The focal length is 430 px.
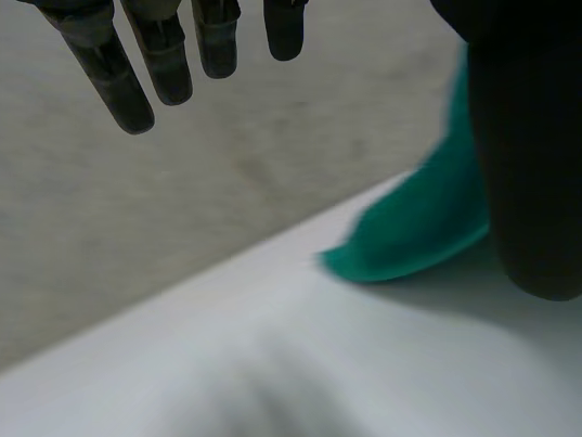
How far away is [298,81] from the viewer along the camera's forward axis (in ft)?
2.107

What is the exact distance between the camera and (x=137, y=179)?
1.836 ft

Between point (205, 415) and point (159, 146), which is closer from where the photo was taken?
point (205, 415)

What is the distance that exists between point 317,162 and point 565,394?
50.3 cm

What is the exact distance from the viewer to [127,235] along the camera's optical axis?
560 mm

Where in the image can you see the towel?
(421, 234)

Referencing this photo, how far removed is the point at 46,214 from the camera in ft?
1.707

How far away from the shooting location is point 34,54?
1.654 feet

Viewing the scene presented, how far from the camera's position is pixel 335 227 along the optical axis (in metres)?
0.581

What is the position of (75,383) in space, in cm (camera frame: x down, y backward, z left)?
(15.9, -41.0, 20.8)

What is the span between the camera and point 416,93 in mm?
734

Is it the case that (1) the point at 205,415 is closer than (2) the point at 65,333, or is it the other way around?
(1) the point at 205,415

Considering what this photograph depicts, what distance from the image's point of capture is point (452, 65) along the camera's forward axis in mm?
764

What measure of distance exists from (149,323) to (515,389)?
0.391 m

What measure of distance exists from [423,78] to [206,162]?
0.410 metres

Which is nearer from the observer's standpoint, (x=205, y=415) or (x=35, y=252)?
(x=205, y=415)

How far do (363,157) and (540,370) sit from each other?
0.511 m

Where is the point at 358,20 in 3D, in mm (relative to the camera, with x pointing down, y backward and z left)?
(-315, -676, -107)
